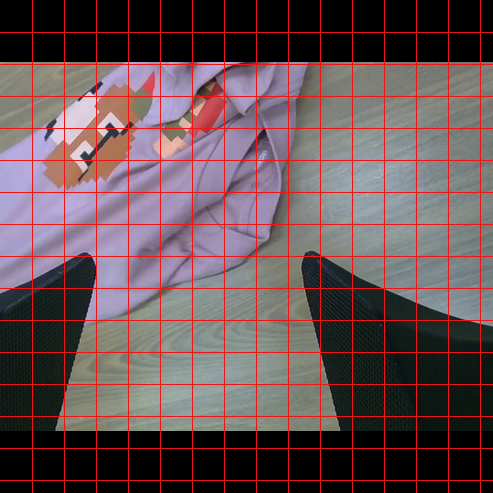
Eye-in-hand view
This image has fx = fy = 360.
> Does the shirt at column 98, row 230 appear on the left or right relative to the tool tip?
The shirt at column 98, row 230 is positioned to the gripper's left.
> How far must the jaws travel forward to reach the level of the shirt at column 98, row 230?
Ignoring sideways offset, the shirt at column 98, row 230 is ahead of the fingertips along the approach axis by 101 mm.
